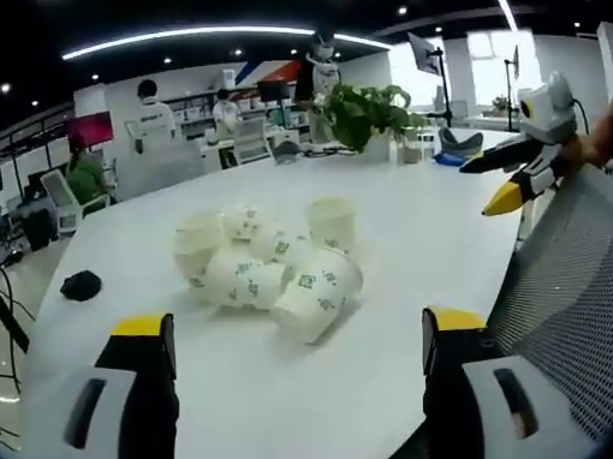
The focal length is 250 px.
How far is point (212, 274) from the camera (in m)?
0.27
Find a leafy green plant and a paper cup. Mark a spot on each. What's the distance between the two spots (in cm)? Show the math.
Leafy green plant: at (356, 114), depth ~ 79.4 cm
Paper cup: at (329, 214), depth ~ 32.5 cm
Difference in the image plane ~ 32.7 cm
Depth difference = 79.4 - 32.5 = 46.9 cm
Total distance = sqrt(difference in the image plane**2 + depth difference**2) = sqrt(32.7**2 + 46.9**2) = 57.2 cm
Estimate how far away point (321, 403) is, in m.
0.16
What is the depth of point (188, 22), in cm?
300.5
